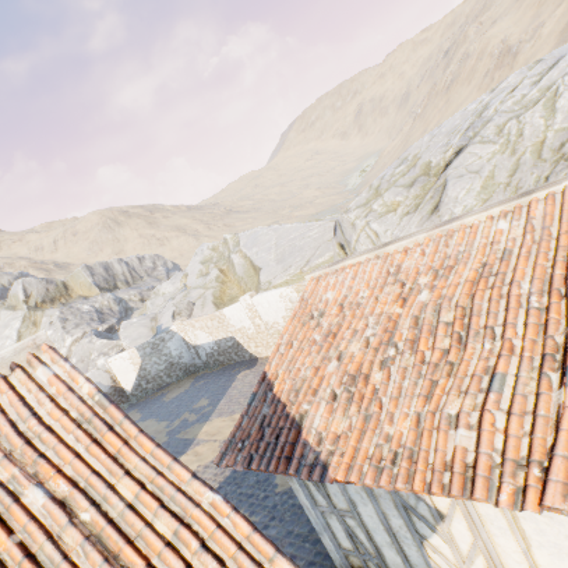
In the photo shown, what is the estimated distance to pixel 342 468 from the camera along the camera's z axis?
495cm

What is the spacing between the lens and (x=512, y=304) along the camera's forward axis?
5.25 meters

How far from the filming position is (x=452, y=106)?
7585 cm

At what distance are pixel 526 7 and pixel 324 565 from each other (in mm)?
88048

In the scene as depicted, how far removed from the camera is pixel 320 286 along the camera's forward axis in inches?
339

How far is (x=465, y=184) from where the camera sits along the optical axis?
49.6ft

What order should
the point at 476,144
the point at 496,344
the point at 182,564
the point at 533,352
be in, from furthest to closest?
the point at 476,144 > the point at 496,344 > the point at 533,352 > the point at 182,564

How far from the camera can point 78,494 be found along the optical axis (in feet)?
10.7

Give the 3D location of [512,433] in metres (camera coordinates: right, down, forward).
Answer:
(1.98, 1.34, 4.14)

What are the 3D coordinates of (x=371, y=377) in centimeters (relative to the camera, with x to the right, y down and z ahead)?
(108, 121, 577)

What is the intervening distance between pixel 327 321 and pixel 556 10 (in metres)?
73.6

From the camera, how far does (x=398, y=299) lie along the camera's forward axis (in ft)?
22.3

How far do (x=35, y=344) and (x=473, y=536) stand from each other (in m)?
5.47

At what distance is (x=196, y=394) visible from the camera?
21574mm

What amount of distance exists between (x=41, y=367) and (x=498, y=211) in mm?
6204

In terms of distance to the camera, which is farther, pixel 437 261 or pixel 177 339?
pixel 177 339

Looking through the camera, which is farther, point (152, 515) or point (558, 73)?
point (558, 73)

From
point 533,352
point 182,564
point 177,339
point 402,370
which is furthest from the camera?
point 177,339

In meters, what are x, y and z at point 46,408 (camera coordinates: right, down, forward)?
(-2.23, 1.17, 3.84)

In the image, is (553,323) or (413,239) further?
(413,239)

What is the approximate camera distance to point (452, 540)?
563 centimetres

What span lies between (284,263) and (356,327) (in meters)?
17.6

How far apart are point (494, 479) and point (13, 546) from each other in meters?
3.90
